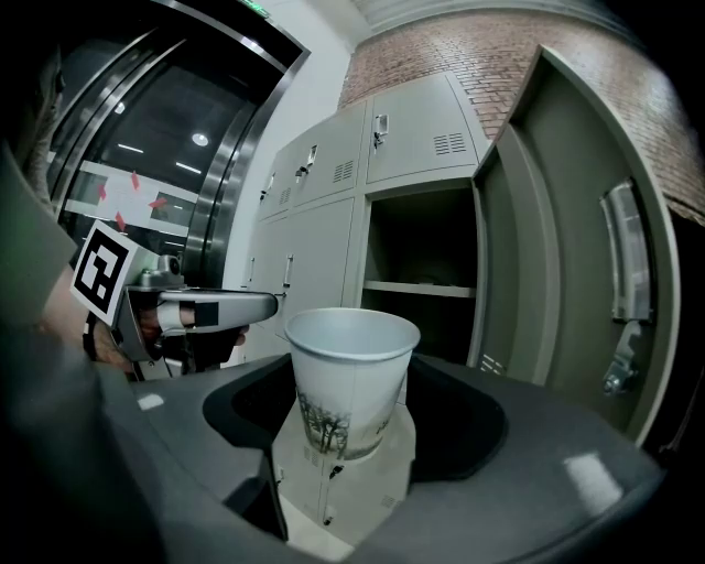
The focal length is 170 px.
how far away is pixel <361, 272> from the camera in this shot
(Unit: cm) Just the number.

38.9

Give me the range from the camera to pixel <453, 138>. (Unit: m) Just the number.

0.276

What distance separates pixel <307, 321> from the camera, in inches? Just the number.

3.7

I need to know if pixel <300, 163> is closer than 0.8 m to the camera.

Yes.

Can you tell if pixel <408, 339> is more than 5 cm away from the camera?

Yes.

